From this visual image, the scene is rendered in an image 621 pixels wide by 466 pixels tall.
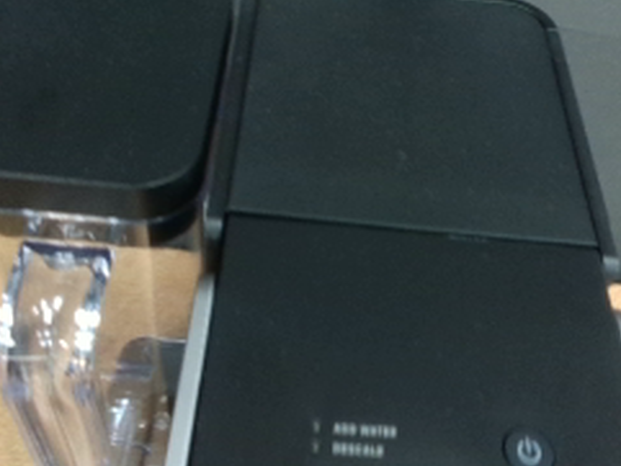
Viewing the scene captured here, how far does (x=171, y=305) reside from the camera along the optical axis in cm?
27.4

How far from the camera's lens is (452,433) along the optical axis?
185 mm

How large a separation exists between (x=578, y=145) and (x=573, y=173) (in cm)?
1.4

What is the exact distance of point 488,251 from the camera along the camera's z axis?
0.730ft

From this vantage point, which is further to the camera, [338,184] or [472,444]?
[338,184]

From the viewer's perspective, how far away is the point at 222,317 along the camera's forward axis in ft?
0.66

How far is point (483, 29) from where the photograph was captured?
0.954 feet

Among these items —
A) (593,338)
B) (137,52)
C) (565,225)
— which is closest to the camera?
(593,338)

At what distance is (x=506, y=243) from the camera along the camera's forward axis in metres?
0.23

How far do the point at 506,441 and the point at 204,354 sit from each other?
7.5 cm

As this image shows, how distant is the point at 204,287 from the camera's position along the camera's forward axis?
20.7 centimetres

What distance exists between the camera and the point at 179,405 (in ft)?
0.60

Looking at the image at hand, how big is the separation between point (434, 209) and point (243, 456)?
9.3 centimetres

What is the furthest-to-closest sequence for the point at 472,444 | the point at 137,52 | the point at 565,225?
1. the point at 137,52
2. the point at 565,225
3. the point at 472,444

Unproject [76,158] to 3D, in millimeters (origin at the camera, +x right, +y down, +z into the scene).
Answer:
(-67, -21, 230)

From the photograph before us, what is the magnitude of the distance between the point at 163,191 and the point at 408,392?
3.63 inches

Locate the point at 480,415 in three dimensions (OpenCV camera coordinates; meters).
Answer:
(0.041, 0.044, 0.188)

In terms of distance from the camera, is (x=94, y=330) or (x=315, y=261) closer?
(x=315, y=261)

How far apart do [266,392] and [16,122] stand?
0.11 meters

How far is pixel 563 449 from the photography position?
18.5 centimetres

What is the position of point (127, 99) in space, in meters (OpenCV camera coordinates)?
(-0.056, -0.041, 0.247)

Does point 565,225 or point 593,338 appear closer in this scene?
point 593,338

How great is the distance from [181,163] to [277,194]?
0.097 ft
